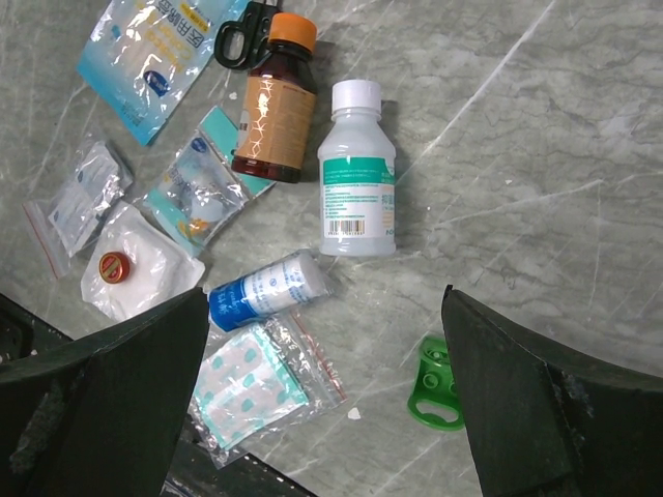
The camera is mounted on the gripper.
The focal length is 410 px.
Length of the white bottle near (x=355, y=154)? Tell me briefly. Answer: I'd guess 9.9 cm.
How far off is the brown bottle near (x=282, y=90) from whoever took this picture? Tell me briefly. Answer: 23.9 cm or so.
How wide does the white bottle near (x=355, y=154) measure? Tell me briefly. Answer: Something like 4.2 cm.
How far does the camera sit from the white packet near (x=162, y=271)? Tell me briefly. Answer: 31.4 cm, roughly.
camera to the white bottle near (x=355, y=154) distance pls
Tell me briefly. Answer: It's roughly 22.2 cm from the lens.
